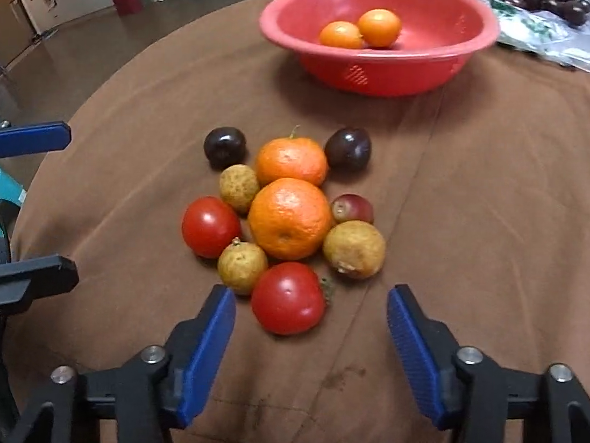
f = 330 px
Input: Jaw opening for the red tomato? Reply in plain English.
Output: About 3.3 centimeters, judging by the image.
Input: Tell which is farther away: the tablecloth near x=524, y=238 or the red tomato. Reply in plain English.
Output: The tablecloth is farther.
